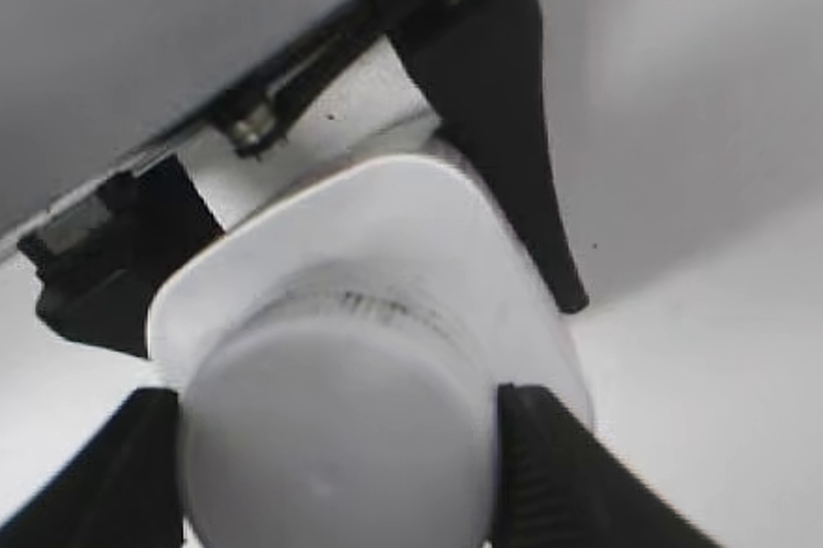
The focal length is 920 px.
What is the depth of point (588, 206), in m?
0.213
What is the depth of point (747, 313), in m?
0.211
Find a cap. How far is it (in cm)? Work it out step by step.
Pixel: (333, 479)
Edges: (182, 454), (494, 454)
Apparent size = 494 - 182 = 312 px
Real size ~ 3.4 cm
Depth = focal length * real size / apparent size = 920 * 3.4 / 312 = 10.0 cm
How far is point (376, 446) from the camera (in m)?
0.096
